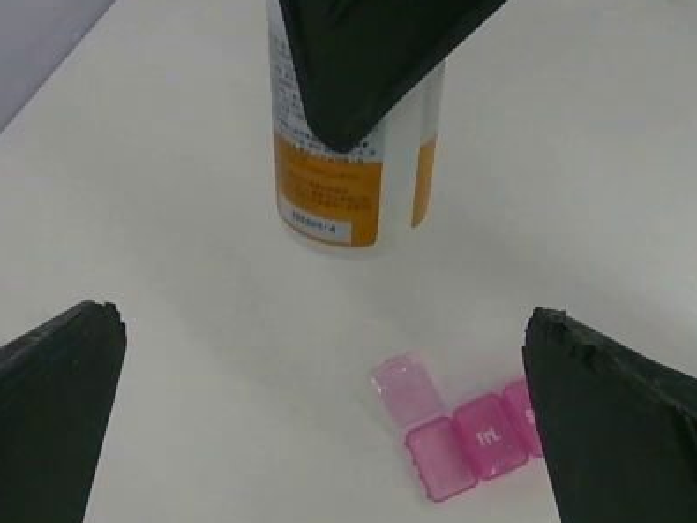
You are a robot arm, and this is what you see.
**Imagine arms parked at each side of the frame. Which arm, right or left, would need to stretch less to reach the pink pill box located at x=489, y=437?**
right

**Want the pink pill box located at x=489, y=437 closer to the image centre? Push it from which side, right or left?**
right

